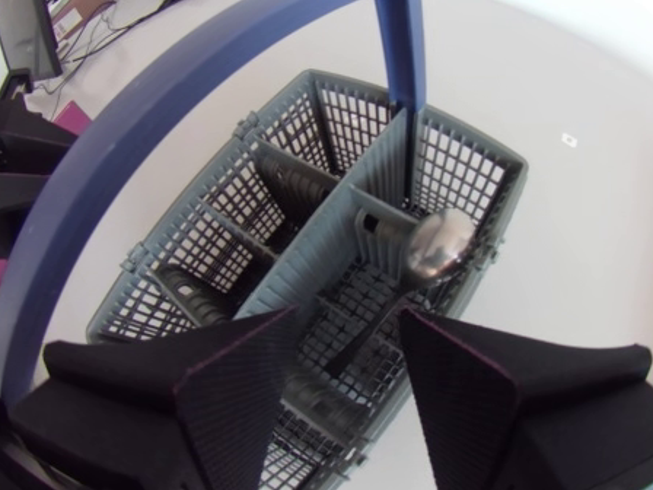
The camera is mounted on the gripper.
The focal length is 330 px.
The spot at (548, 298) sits 22.0 cm from the camera.
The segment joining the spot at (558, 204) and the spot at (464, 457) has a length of 26.5 cm.
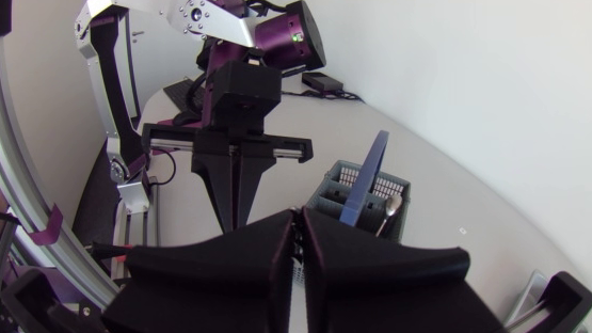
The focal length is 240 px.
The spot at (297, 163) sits 66.0 cm from the camera.
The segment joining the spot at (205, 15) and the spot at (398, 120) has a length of 90.0 cm.
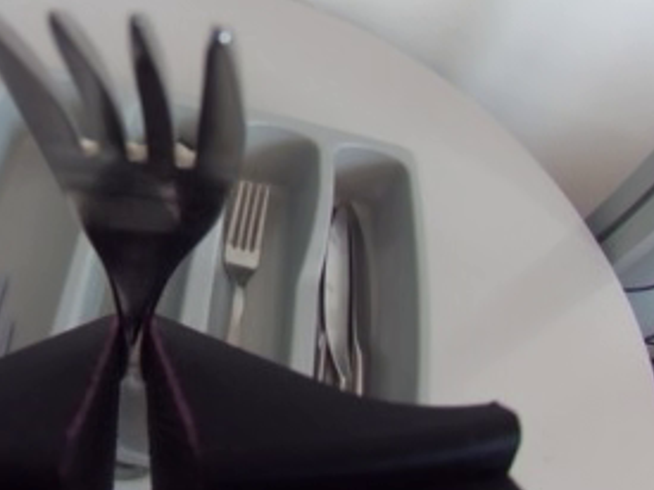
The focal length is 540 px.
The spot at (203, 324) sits 29.3 cm from the camera.
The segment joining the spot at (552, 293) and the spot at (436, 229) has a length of 12.8 cm.
